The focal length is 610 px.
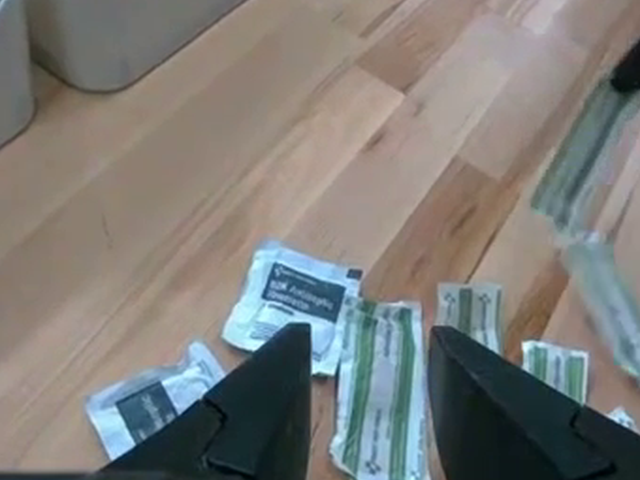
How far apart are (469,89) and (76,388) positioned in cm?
28.1

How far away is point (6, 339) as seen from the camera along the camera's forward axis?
24.7cm

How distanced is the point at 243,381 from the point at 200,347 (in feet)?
0.614

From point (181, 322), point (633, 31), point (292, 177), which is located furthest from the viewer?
point (633, 31)

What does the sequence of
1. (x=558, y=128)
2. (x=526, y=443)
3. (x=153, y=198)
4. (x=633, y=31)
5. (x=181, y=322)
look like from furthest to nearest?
(x=633, y=31) → (x=558, y=128) → (x=153, y=198) → (x=181, y=322) → (x=526, y=443)

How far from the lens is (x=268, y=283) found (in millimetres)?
282

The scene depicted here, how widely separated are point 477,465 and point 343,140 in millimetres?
272

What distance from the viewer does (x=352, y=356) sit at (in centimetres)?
27.0

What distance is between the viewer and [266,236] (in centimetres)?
29.7

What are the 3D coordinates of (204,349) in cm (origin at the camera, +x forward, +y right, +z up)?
(26.0, -5.0, -4.7)

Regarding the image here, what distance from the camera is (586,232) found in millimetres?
341

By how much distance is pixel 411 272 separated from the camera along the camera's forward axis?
0.304 m

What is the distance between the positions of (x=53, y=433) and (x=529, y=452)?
0.704 ft

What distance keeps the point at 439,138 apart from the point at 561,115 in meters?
0.092

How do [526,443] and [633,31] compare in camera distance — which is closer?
[526,443]

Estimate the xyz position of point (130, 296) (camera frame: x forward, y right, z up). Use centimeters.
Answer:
(26.8, -8.4, -2.5)

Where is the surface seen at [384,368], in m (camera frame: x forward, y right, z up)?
(0.270, 0.029, -0.057)

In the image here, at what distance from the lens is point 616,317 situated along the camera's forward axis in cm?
31.5

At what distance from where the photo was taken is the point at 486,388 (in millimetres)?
79

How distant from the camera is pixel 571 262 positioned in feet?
1.074

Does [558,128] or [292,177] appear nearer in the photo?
[292,177]

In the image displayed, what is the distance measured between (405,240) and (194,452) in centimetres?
25.9

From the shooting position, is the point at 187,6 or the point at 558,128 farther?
the point at 558,128
